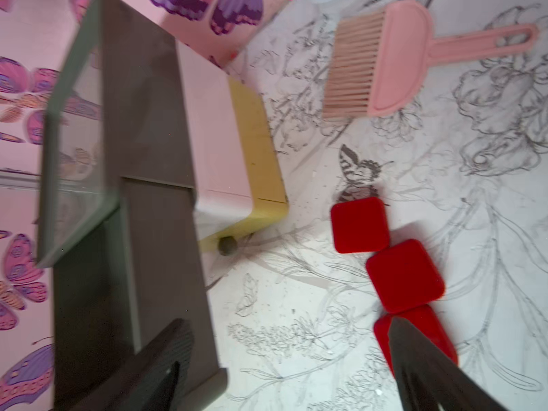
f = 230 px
**For the TCP to reach the pink brush at pixel 387,49, what translation is needed in the TCP frame, in millimeters? Just the number. Positive means right and down and forward.**
+108, -115, +243

